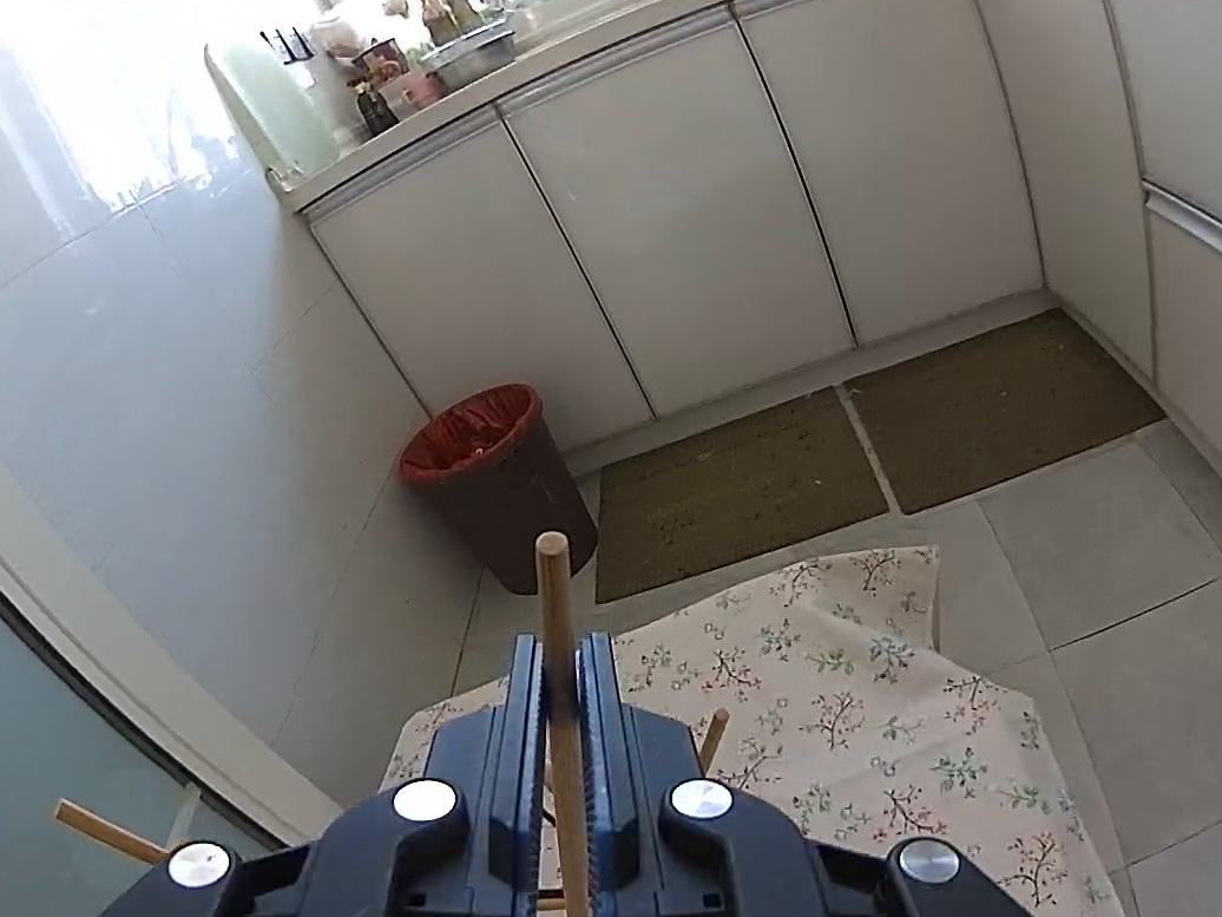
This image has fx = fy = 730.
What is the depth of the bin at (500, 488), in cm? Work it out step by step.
True size ≈ 21.5 cm
Opposite edges: (447, 521), (565, 463)
Size in pixels = √((565 − 447)² + (521 − 463)²) = 131 px
Depth = focal length × true size ÷ size in pixels = 730 × 21.5 ÷ 131 = 119.8 cm
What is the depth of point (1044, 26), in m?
0.678
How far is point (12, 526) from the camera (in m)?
0.440
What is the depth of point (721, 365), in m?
1.281
